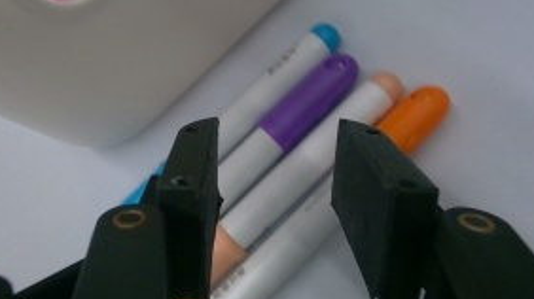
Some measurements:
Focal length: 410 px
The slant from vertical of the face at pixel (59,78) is 4 degrees.
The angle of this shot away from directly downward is 18 degrees.
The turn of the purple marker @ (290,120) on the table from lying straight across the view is 45 degrees.
